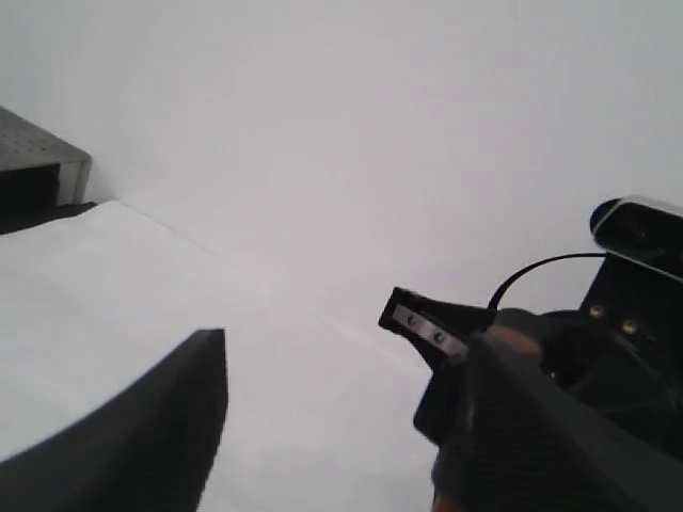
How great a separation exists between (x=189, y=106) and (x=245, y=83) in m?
0.087

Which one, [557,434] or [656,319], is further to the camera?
[656,319]

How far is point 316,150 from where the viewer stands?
64.3 cm

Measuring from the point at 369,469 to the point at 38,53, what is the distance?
683 millimetres

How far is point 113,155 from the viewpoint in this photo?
735mm

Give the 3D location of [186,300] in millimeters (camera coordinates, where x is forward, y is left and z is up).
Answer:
(633, 187, -80)

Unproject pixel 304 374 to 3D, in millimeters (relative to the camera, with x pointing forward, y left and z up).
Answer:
(605, 43, -163)

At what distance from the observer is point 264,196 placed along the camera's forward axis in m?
0.682

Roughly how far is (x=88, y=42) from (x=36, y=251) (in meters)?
0.289

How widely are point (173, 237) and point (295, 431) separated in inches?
13.31

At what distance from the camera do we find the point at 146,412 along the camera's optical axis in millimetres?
82

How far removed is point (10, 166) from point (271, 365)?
375 millimetres

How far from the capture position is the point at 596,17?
1.686ft

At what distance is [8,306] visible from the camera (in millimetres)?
514

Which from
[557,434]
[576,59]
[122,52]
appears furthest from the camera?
[122,52]

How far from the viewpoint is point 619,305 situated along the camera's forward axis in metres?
0.237

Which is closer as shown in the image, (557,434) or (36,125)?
(557,434)

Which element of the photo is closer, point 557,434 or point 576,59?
point 557,434

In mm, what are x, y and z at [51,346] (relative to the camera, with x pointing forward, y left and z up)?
(496, 271, -105)

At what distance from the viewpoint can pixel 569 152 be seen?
1.809 ft

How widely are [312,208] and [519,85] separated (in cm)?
27.8

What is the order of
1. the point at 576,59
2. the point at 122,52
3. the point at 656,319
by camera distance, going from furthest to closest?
the point at 122,52
the point at 576,59
the point at 656,319

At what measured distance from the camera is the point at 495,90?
1.832 feet
